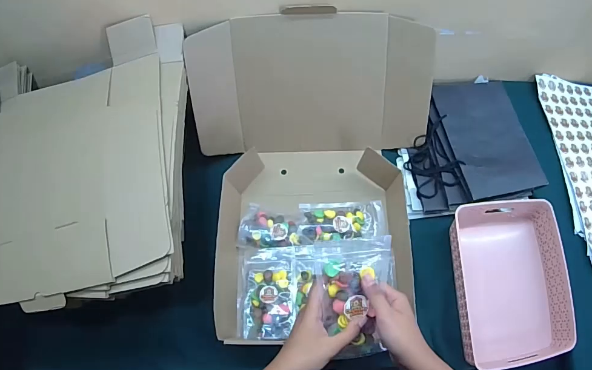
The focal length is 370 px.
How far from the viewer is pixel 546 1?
58.5 centimetres

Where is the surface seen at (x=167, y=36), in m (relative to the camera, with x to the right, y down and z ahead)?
(-0.248, -0.275, 0.632)

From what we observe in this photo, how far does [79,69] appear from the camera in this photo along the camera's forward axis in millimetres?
692

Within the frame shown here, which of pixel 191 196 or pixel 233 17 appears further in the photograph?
pixel 191 196

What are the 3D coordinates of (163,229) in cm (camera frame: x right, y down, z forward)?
(-18.3, 6.2, 48.9)

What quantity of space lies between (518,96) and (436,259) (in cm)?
48.4

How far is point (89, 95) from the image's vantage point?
1.965ft

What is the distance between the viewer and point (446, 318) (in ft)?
2.124

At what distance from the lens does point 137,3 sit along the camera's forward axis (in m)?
0.584

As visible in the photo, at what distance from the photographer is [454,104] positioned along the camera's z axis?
78.2cm

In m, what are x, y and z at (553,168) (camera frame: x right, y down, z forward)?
(0.595, -0.036, 0.714)

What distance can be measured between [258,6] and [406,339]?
0.588 m

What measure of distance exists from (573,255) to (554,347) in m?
0.197

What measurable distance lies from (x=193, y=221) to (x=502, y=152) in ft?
2.270

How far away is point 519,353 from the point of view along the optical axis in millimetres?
559

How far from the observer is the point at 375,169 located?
0.755 metres

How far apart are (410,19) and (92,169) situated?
2.071 feet

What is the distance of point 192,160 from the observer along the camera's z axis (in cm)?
77.4

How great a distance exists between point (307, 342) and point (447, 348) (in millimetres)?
352
